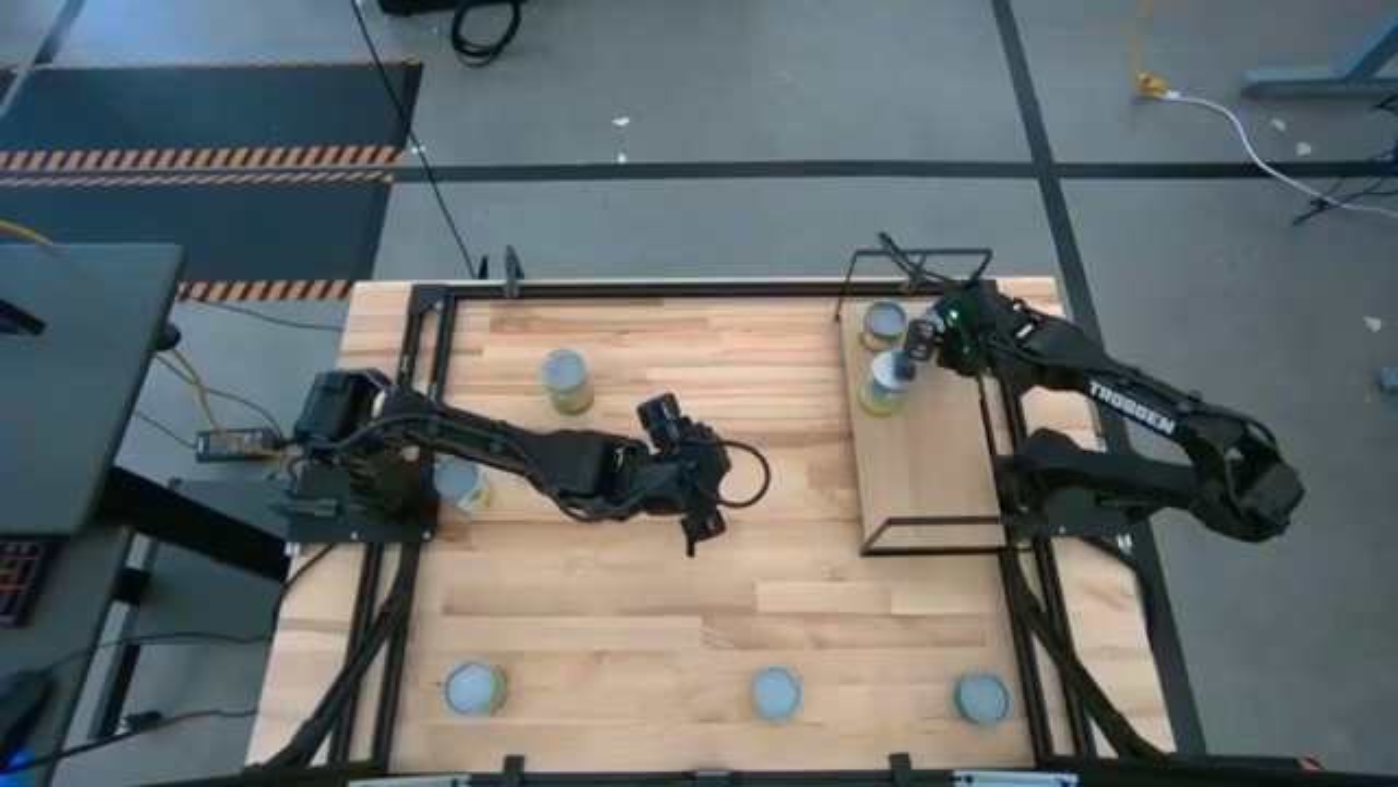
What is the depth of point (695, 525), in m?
0.83
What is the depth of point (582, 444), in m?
0.71
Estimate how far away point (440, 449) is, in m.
0.68
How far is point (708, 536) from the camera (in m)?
0.83
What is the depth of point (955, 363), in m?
0.95
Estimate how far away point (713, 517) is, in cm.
82.7
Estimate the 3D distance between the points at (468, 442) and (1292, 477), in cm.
80.8
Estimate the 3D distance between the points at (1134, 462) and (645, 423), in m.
0.58
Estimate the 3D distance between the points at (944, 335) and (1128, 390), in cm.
27.2
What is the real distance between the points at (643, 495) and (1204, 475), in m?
0.56
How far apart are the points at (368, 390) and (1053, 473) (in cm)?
81.8
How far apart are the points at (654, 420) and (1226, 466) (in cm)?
59.3
